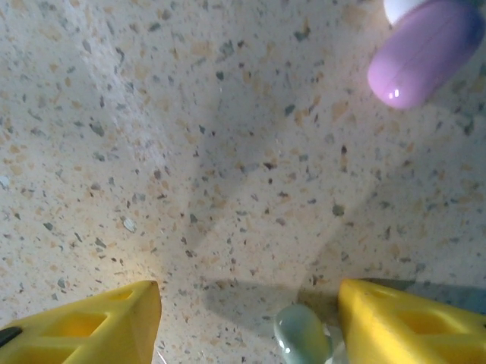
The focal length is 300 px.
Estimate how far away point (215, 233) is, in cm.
9.0
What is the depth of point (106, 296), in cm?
7.8
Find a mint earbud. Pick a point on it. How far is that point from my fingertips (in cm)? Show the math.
Where the fingertips would meet: at (248, 295), depth ≈ 9.3 cm
Mint earbud: at (303, 338), depth ≈ 8.6 cm
Ahead = object depth − fingertip depth = 8.6 − 9.3 = -0.7 cm
Right of the fingertips ≈ 1.6 cm
Down from the fingertips ≈ 1.0 cm
Straight-line distance = √(ahead² + right² + down²) = √((-0.7)² + 1.6² + 1.0²) = 2.0 cm
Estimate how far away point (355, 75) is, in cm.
7.0
